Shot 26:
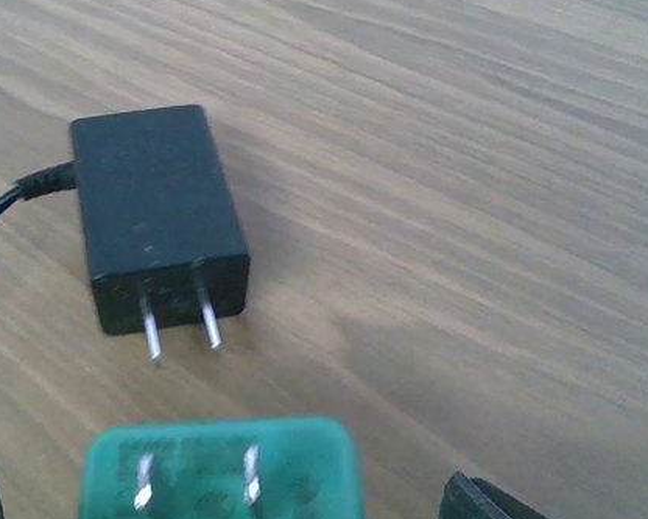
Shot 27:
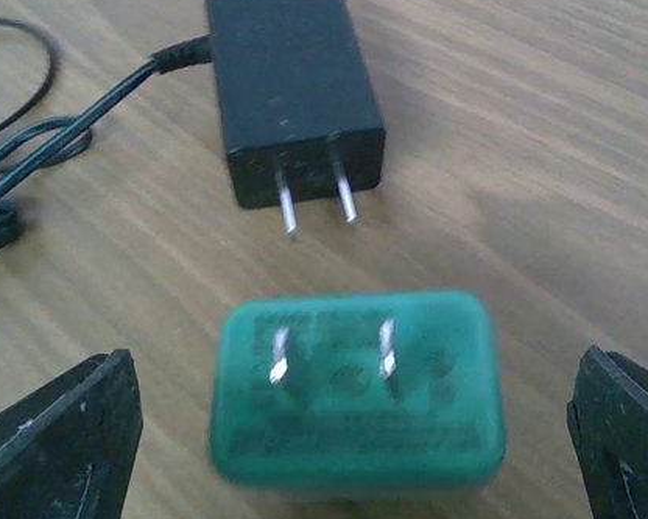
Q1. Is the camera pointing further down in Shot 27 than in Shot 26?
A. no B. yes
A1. B.

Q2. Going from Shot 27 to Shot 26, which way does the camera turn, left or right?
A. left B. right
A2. B.

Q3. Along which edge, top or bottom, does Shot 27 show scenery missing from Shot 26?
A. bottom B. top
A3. A.

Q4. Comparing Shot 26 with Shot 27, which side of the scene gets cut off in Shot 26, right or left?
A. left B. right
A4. A.

